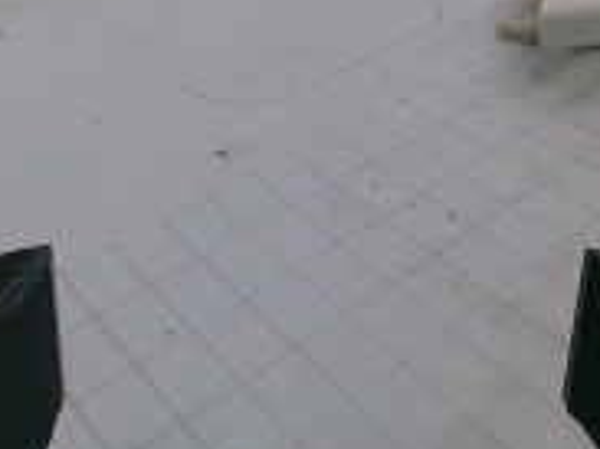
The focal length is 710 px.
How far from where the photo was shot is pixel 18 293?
3.38 inches

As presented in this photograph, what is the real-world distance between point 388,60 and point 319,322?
16.8 centimetres

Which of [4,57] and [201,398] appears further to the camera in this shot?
[4,57]

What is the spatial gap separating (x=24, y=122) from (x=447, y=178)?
172 millimetres

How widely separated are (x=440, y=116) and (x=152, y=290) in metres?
0.14

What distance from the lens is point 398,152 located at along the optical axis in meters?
0.28

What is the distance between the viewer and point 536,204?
0.25 metres

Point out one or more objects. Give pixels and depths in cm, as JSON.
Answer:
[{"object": "white tag", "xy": [585, 18], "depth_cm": 31.9}]

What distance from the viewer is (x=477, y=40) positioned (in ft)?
1.16

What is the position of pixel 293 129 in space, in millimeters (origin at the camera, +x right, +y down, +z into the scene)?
(-3, -38, 288)

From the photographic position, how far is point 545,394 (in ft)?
0.63

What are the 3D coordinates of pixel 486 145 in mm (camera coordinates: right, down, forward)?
(71, -30, 281)

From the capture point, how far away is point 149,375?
0.19 metres

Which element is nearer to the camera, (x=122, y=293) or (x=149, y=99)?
(x=122, y=293)

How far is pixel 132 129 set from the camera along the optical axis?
0.939 ft

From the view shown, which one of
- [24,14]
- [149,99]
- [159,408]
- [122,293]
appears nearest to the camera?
[159,408]

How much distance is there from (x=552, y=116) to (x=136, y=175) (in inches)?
6.65

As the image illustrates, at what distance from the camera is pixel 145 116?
11.55 inches
